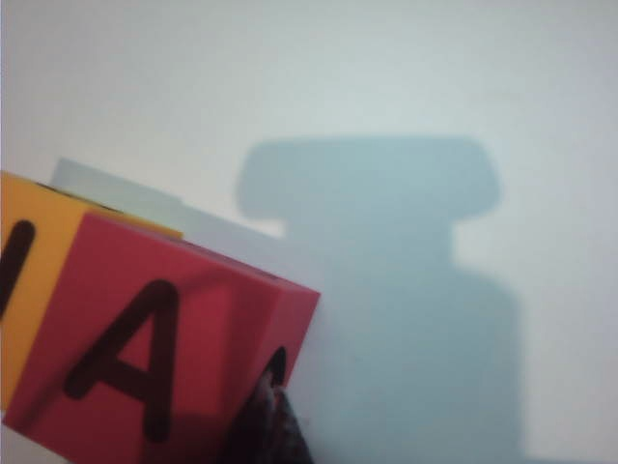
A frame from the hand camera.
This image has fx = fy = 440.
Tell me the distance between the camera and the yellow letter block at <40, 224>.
105 mm
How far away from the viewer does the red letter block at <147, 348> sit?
94 mm
